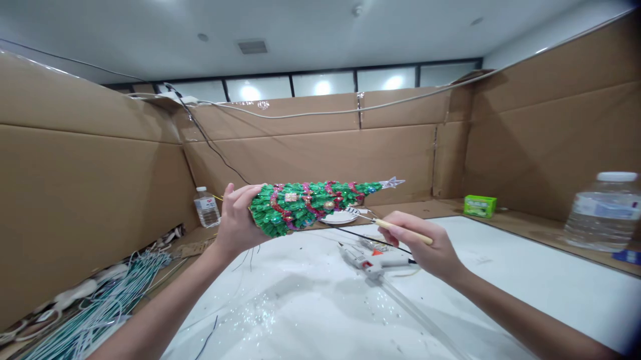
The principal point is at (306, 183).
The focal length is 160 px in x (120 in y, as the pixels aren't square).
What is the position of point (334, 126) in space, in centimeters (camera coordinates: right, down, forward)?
(11.2, -29.8, 62.6)

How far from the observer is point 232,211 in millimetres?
196

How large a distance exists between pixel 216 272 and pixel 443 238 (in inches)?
11.59

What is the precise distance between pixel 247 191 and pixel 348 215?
47.6cm

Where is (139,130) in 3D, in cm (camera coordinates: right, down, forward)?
(-50.0, -21.0, 47.2)

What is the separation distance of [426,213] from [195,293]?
2.327 ft

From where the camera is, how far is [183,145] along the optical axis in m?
0.625

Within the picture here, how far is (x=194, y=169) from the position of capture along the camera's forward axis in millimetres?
651

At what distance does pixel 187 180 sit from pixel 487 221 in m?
1.071

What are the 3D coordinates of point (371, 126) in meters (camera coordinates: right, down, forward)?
(0.262, -0.302, 0.631)

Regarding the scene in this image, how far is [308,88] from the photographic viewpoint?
2410 mm

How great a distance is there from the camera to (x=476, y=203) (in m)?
0.533

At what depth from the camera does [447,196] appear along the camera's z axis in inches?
28.75

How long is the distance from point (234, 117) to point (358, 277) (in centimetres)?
75.6

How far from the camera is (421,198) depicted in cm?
72.4

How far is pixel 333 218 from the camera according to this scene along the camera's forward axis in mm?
557

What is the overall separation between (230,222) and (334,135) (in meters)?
0.587

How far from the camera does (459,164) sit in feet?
2.266
